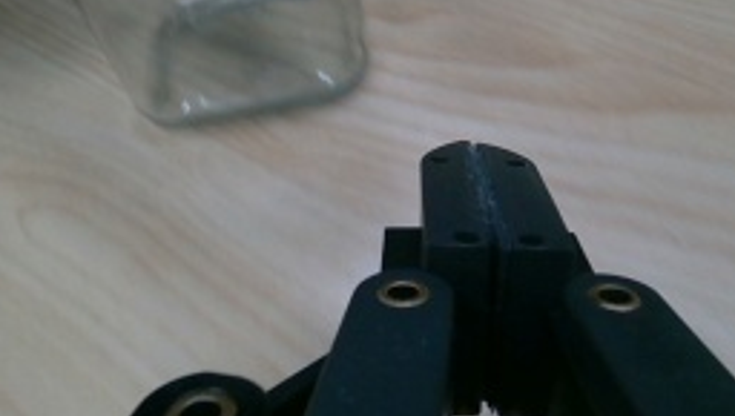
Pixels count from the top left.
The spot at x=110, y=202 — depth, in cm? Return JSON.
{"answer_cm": 18.1}
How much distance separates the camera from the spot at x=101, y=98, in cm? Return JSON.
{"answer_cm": 20.9}
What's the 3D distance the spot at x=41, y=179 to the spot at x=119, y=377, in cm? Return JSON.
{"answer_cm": 7.4}
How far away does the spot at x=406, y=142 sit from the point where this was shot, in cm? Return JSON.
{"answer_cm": 17.9}
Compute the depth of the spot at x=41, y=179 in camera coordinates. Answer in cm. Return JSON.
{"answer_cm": 19.0}
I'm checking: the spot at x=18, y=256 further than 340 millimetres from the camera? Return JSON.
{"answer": false}
